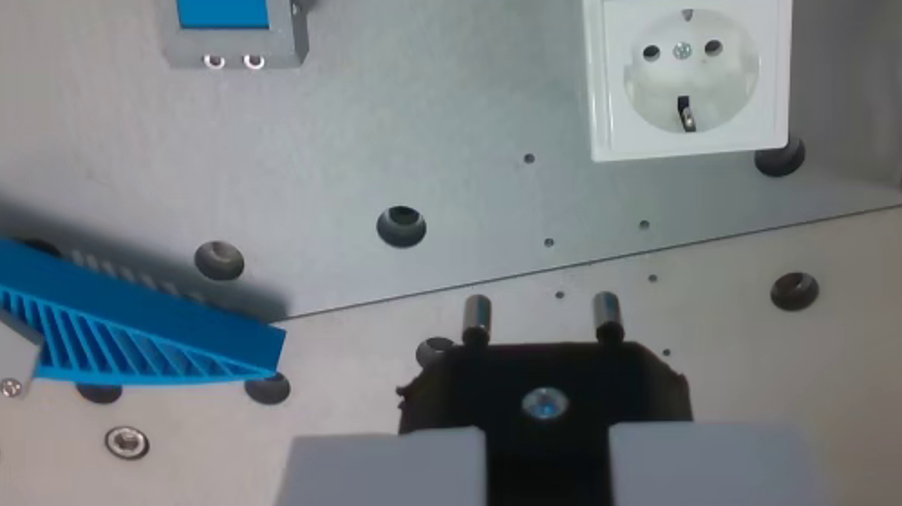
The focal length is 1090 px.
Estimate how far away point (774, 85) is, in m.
0.328
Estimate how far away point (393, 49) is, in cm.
37.3
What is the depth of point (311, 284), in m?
0.418
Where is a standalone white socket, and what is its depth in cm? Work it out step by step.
Location: (687, 0)
Edges: (585, 47), (791, 30)
Apparent span = √((791 − 585)² + (47 − 30)²) = 207 px
True span ≈ 6.0 cm
Depth = focal length × true span / apparent span = 1090 × 6.0 / 207 = 31.6 cm
